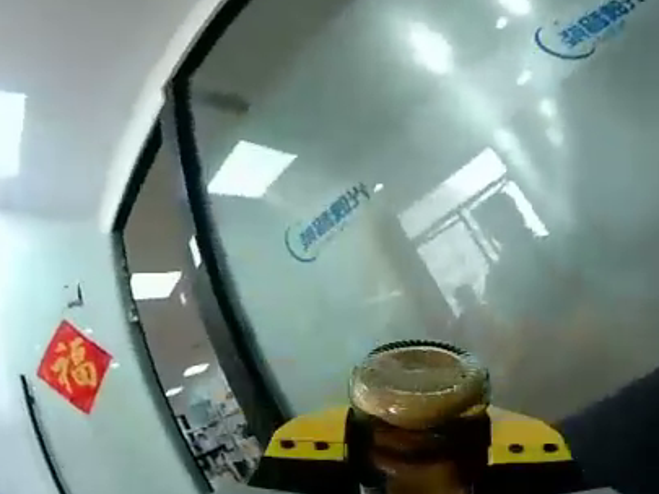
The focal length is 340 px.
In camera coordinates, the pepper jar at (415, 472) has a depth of 75 mm.
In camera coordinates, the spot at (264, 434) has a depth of 823 mm.
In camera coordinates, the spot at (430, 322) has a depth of 584 mm.
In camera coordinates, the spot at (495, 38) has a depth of 487 mm.
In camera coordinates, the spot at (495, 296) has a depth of 509 mm.
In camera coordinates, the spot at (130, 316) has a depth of 1604 mm.
